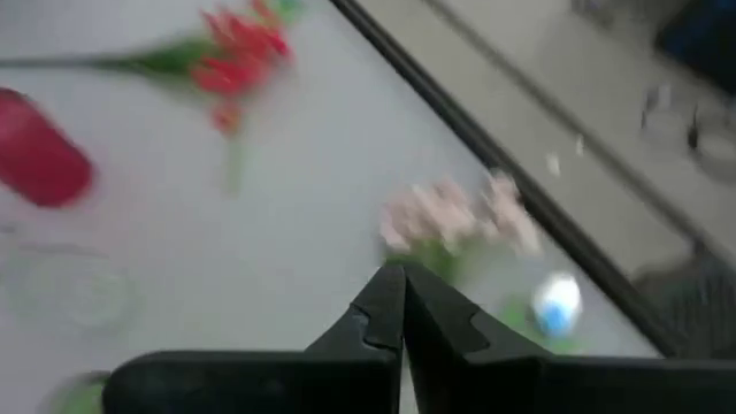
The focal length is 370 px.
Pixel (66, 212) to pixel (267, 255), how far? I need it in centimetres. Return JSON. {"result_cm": 18.0}
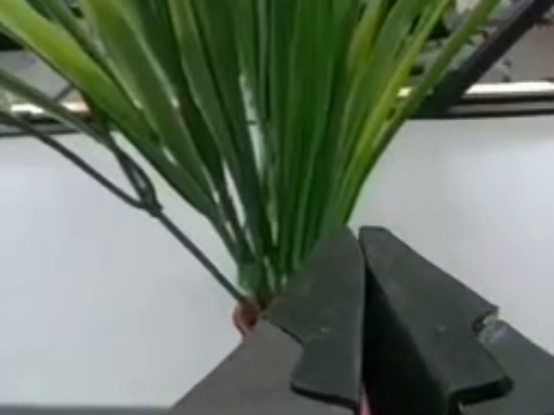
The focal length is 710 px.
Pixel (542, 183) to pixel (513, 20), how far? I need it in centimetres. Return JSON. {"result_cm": 22.0}
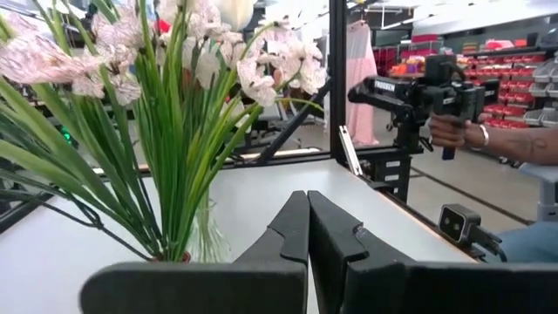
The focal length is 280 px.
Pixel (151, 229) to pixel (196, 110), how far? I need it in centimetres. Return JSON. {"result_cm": 8.6}
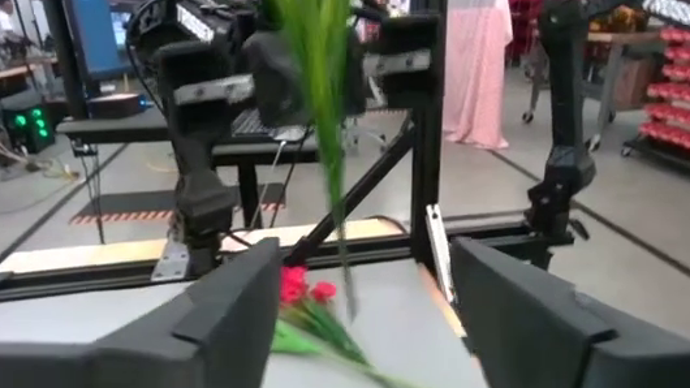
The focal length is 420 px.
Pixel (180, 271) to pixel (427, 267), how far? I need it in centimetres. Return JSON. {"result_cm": 41.2}
